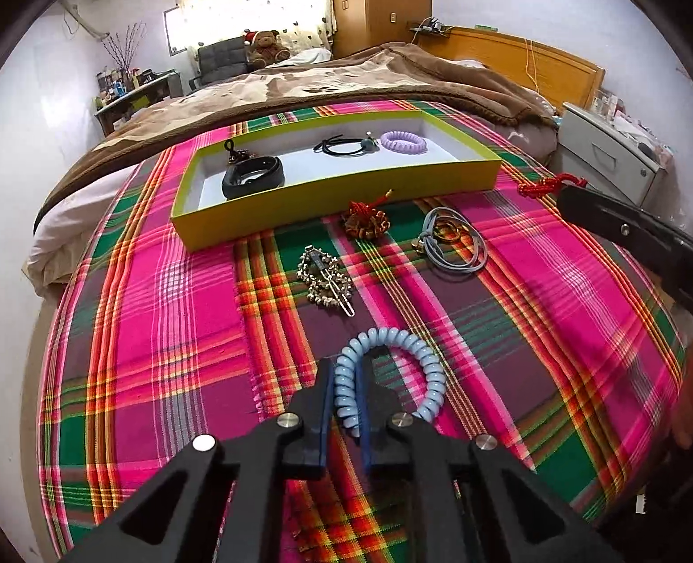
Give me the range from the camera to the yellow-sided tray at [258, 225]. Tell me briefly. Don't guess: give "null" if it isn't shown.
The camera is 19 cm from the yellow-sided tray at [258, 225].
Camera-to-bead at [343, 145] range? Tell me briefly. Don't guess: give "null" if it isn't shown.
Around 28 cm.
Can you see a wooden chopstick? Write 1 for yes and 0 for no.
0
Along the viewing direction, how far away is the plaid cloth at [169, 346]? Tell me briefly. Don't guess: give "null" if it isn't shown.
Somewhere near 13 cm.
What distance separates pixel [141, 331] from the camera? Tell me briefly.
Roughly 14 cm from the viewpoint.
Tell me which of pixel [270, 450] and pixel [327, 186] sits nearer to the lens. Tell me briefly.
Pretty sure it's pixel [270, 450].
